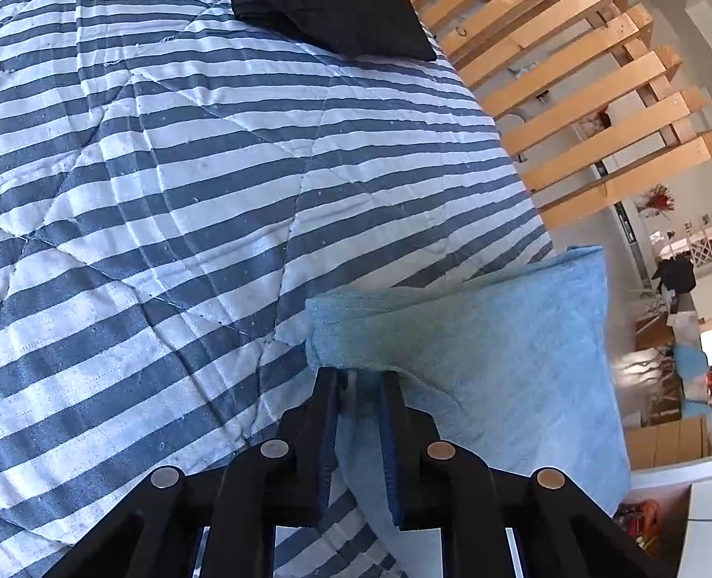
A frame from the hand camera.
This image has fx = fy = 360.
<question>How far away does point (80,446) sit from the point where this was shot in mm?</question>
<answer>Approximately 83 mm.</answer>
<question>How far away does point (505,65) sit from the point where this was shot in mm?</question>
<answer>Approximately 340 mm.</answer>
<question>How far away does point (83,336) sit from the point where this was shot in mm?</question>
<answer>Approximately 95 mm.</answer>
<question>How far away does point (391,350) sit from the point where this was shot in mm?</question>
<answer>Approximately 142 mm.</answer>
